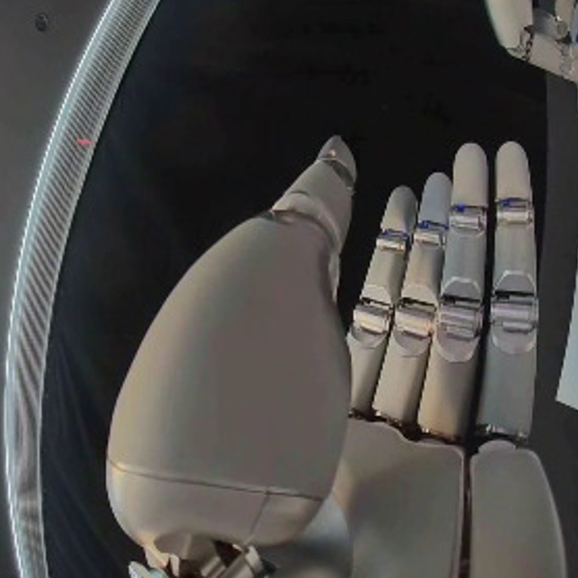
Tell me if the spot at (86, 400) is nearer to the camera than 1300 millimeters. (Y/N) Y
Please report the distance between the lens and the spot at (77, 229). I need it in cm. 87.1
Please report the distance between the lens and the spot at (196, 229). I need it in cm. 67.4
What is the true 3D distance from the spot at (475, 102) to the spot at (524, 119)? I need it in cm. 13.1
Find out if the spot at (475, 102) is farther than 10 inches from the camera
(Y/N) Y
